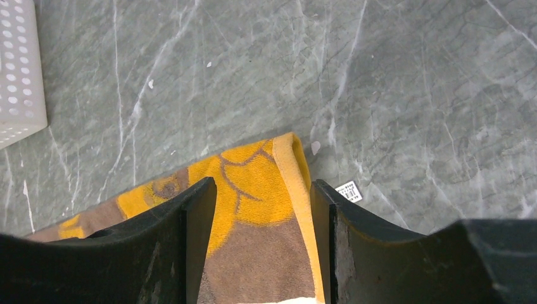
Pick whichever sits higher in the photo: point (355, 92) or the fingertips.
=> Point (355, 92)
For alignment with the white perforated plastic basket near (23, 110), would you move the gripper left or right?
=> Left
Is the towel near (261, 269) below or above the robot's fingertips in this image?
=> Below
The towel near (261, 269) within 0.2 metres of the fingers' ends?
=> Yes
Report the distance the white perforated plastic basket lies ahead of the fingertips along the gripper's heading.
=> Around 0.174 metres
